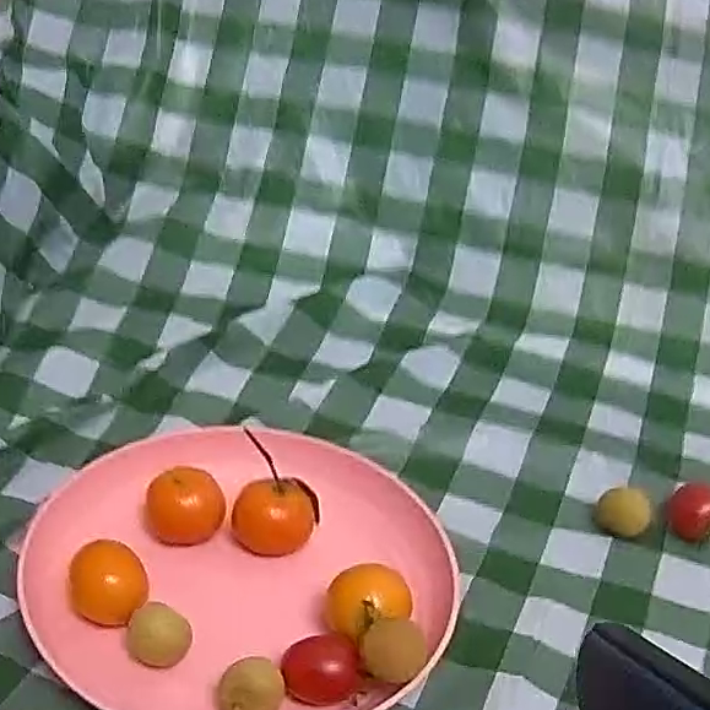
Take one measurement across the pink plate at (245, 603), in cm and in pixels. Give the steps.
Real span ≈ 19.6 cm
Opposite edges: (17, 588), (459, 588)
Span in pixels = 459 - 17 = 442 px
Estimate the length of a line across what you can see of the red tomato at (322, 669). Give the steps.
Real span ≈ 3.1 cm
Opposite edges: (283, 676), (358, 663)
Span in pixels = √((358 - 283)² + (676 - 663)²) = 76 px
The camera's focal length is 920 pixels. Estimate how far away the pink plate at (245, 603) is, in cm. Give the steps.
Depth = focal length · real span / span in pixels = 920 · 19.6 / 442 = 40.8 cm
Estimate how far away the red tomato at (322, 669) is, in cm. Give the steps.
Depth = focal length · real span / span in pixels = 920 · 3.1 / 76 = 37.5 cm
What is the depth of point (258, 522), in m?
0.431
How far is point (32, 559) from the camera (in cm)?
40.0
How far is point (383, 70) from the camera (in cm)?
64.5
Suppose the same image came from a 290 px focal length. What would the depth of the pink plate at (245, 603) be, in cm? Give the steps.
Depth = focal length · real span / span in pixels = 290 · 19.6 / 442 = 12.9 cm
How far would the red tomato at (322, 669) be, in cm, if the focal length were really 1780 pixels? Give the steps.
Depth = focal length · real span / span in pixels = 1780 · 3.1 / 76 = 72.6 cm
